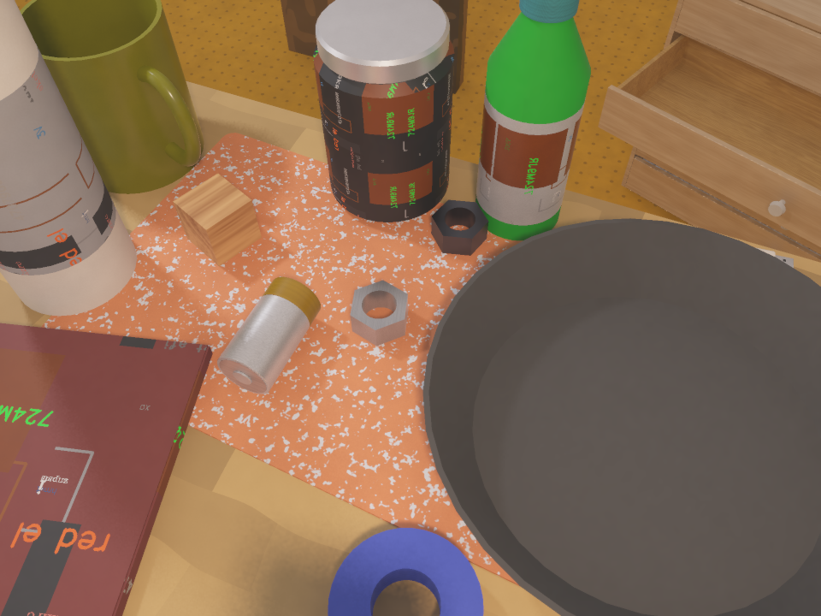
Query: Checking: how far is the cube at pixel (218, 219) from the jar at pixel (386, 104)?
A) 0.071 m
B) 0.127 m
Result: B)
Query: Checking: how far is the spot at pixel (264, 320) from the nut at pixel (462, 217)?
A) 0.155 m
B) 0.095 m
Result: A)
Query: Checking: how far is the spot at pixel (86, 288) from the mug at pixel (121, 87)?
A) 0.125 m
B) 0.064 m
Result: A)
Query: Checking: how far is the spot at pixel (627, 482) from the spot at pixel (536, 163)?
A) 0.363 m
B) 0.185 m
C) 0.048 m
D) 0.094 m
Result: B)
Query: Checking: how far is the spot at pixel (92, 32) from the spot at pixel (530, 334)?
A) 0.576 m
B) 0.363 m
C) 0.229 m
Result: B)
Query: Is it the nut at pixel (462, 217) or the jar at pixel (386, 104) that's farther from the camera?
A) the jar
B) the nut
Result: B)
